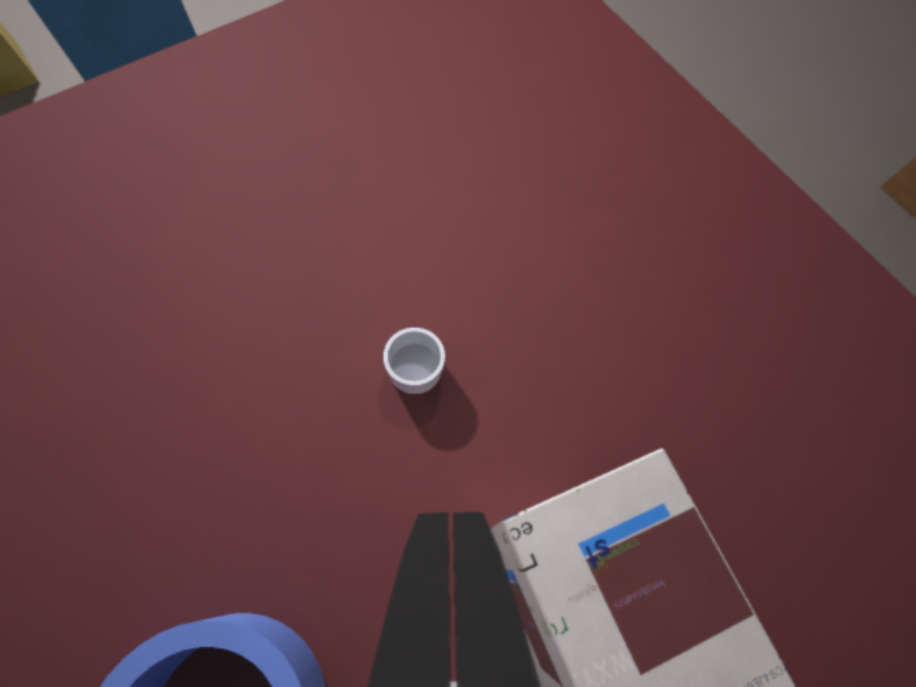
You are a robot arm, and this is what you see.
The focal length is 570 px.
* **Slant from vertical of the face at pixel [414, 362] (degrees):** 90
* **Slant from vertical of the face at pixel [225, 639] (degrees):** 90
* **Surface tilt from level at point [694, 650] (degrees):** 0
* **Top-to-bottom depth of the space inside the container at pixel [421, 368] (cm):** 1.8
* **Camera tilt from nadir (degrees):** 22
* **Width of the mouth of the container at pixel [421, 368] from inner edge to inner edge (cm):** 3.1
